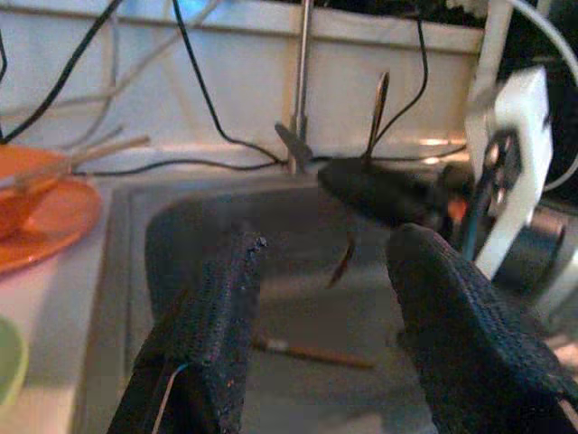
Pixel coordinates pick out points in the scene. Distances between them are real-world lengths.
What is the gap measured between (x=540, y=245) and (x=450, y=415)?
5.60 inches

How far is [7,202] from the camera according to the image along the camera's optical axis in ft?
0.941

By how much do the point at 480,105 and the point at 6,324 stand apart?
277mm

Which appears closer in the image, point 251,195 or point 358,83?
point 251,195

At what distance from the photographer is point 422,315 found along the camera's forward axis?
0.078 metres

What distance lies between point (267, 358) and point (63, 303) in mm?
268

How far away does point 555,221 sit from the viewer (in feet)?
0.576

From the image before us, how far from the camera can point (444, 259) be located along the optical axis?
3.07 inches

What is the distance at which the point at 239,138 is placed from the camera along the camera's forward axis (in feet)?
1.884

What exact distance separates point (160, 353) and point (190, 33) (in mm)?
516

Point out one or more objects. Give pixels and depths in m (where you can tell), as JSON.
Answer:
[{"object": "handle", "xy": [378, 108]}, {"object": "thin stick", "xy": [307, 351], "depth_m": 0.473}]

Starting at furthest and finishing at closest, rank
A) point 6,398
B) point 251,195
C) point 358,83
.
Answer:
point 358,83
point 251,195
point 6,398

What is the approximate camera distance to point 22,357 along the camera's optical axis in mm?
186

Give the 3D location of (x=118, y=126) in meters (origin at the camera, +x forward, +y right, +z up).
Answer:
(0.495, -0.239, 0.126)

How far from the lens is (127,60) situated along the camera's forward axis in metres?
0.457

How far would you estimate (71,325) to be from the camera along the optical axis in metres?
0.226

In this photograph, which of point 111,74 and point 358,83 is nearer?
point 111,74

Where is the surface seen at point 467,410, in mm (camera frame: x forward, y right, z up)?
(62, 30, -33)
